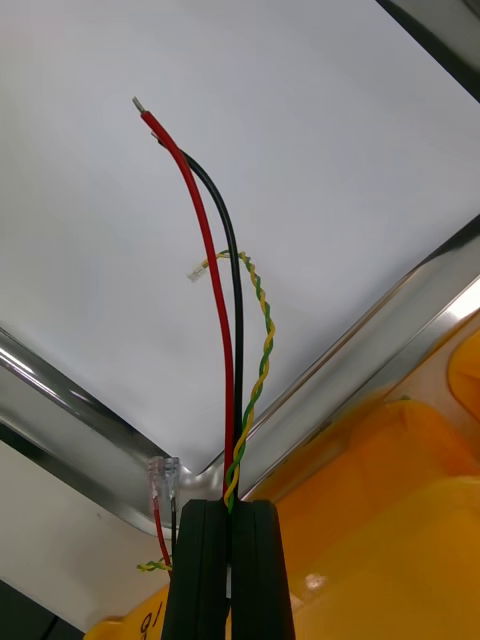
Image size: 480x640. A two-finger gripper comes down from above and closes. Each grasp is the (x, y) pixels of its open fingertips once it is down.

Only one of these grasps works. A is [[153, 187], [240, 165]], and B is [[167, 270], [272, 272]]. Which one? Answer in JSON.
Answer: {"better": "A", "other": "blocked"}

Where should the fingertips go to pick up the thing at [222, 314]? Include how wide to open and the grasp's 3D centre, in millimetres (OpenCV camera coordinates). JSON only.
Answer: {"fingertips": [[180, 231], [234, 193]], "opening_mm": 26, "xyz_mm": [-10, -42, 155]}

